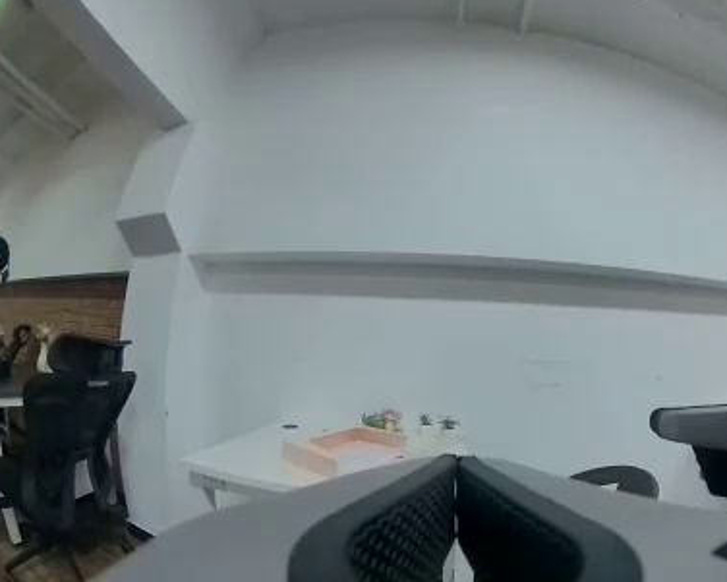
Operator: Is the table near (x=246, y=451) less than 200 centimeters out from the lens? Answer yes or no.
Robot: yes
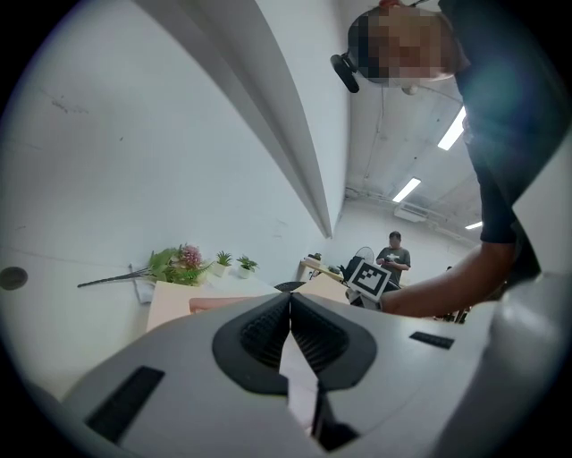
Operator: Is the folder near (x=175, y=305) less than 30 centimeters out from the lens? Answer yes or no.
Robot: yes
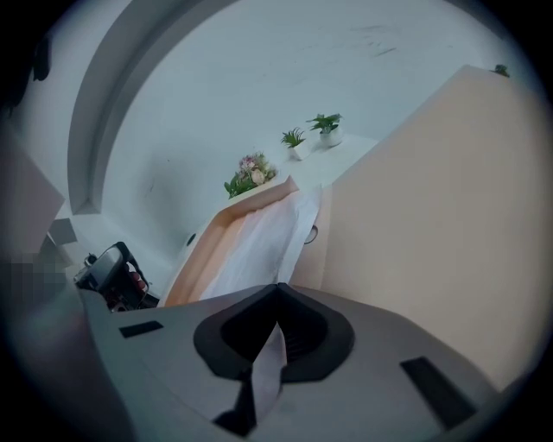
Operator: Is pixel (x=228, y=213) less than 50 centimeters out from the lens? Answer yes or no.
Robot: yes
